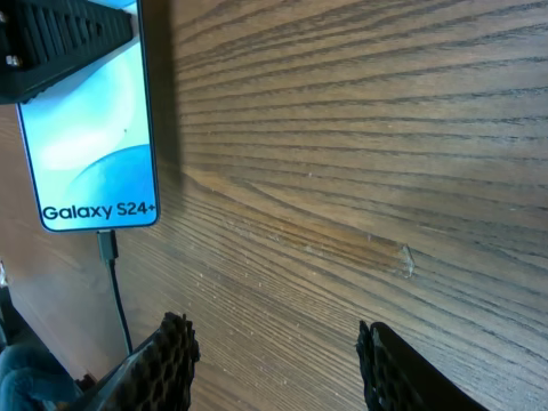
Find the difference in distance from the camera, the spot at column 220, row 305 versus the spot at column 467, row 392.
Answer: 11.4 centimetres
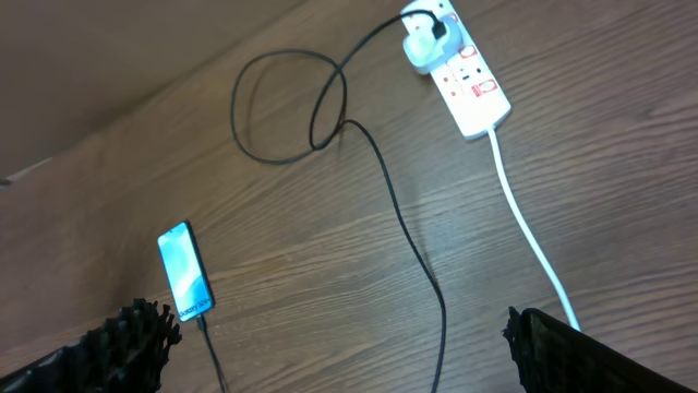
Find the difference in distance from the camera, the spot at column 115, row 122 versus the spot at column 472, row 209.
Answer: 27.5 centimetres
